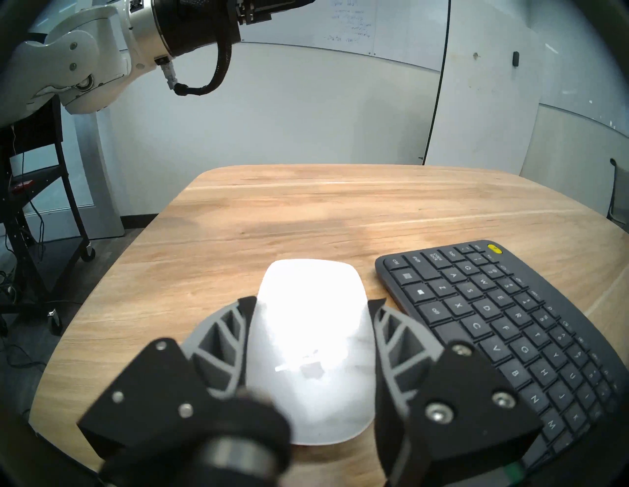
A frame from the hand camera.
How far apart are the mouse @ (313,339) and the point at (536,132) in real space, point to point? 3.070 meters
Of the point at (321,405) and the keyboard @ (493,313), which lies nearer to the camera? The point at (321,405)
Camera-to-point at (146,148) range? 1.494 meters
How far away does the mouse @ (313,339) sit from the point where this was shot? 0.100 meters
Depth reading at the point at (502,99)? 1.606 meters
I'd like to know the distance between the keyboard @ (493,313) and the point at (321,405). 0.128 meters
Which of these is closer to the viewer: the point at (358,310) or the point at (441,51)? The point at (358,310)
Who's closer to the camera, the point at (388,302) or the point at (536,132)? The point at (388,302)
